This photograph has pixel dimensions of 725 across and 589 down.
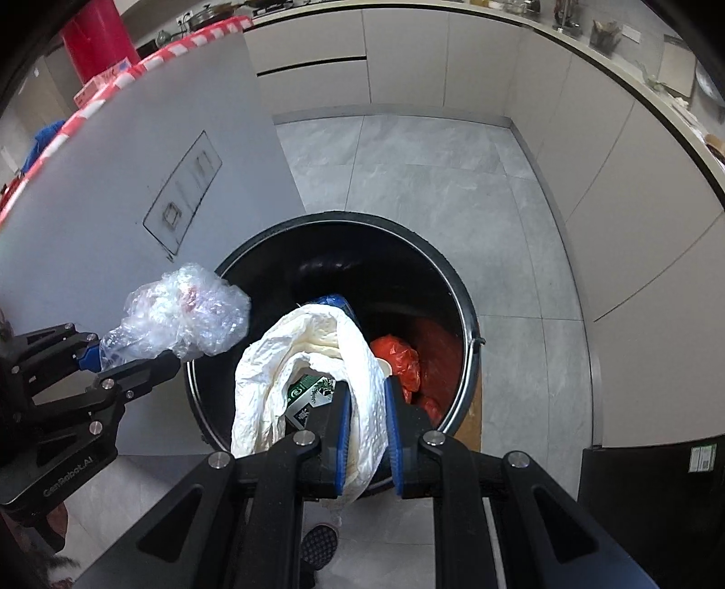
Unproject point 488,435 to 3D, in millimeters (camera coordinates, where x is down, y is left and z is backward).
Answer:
(385, -383, -743)

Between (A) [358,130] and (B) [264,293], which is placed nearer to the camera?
(B) [264,293]

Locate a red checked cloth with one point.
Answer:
(150, 59)

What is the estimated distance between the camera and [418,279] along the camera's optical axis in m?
0.244

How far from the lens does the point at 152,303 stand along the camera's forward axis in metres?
0.114

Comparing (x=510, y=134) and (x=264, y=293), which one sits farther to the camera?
(x=510, y=134)

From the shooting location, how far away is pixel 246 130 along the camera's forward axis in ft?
1.346

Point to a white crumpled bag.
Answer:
(313, 357)

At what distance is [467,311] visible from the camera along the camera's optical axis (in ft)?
0.653

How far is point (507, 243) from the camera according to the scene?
99.4 centimetres

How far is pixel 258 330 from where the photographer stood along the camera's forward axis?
1.014ft

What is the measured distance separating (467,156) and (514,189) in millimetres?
307

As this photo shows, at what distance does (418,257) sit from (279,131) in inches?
69.15

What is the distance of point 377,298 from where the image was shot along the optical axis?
0.327m

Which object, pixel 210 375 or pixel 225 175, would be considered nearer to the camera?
pixel 210 375

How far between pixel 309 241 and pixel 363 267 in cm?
6.3

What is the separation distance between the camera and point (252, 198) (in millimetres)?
483

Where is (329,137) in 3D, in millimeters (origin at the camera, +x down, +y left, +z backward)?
(-988, 205, -1347)

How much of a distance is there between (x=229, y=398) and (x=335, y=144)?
147.2cm

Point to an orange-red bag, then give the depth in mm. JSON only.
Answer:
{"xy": [399, 357], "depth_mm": 351}

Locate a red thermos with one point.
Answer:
(97, 41)

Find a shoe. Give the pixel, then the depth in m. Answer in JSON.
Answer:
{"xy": [319, 547], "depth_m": 0.594}
